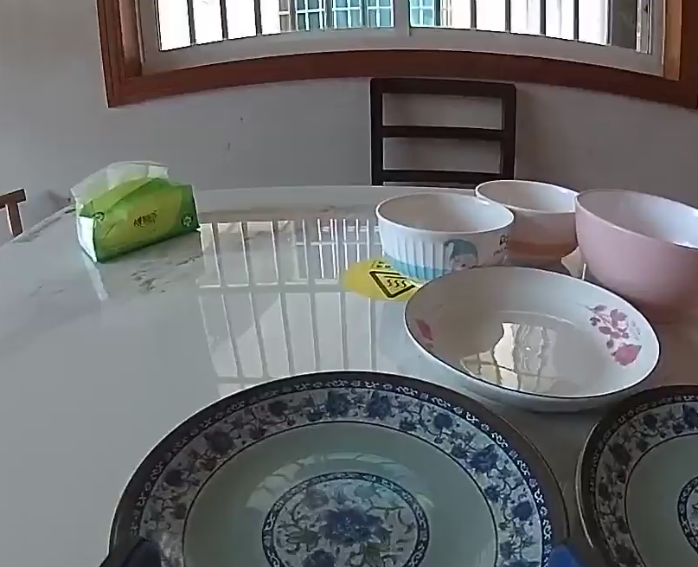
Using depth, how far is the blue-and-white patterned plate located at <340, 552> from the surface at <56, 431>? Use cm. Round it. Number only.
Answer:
21
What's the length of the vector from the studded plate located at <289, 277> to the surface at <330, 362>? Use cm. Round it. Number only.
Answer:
can't see any studded plate
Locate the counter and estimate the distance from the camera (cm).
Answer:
<15, 379>, 36 cm
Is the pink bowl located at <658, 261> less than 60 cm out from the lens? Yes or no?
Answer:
yes
